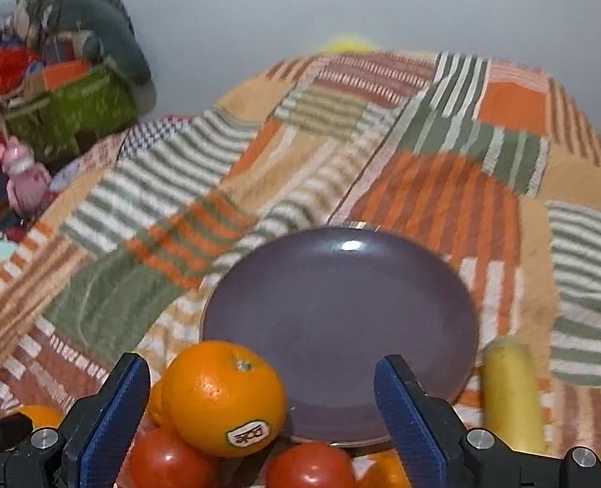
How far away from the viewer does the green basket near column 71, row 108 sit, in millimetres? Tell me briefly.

1232 millimetres or so.

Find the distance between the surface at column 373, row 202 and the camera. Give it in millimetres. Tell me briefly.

Estimated at 386 millimetres.

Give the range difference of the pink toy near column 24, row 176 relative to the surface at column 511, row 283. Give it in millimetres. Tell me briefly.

The gap is 519 millimetres.

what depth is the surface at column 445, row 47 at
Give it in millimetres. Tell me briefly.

Depth: 1179 millimetres.

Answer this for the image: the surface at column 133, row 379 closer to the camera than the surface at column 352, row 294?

yes

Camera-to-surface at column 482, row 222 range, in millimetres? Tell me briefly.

About 351 millimetres.

